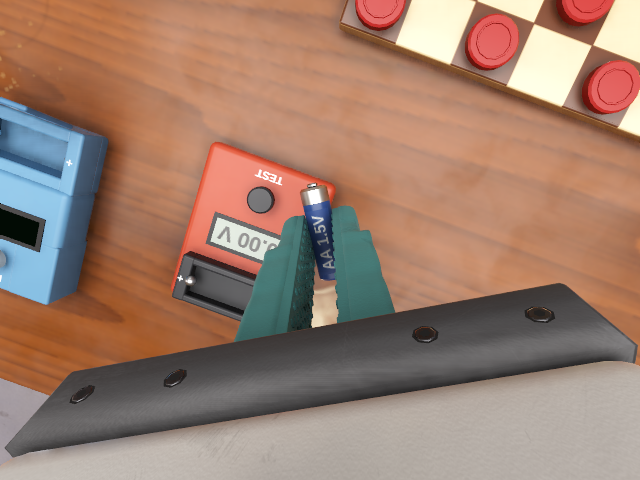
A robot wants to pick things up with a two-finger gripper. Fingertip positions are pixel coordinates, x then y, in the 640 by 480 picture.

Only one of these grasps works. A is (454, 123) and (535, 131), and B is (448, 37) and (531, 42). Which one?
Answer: B

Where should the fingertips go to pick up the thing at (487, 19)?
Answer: [[463, 10], [514, 78]]

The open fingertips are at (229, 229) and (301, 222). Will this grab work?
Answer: No

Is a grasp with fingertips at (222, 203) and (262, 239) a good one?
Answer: No

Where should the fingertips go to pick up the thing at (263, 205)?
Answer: [[253, 170], [271, 228]]

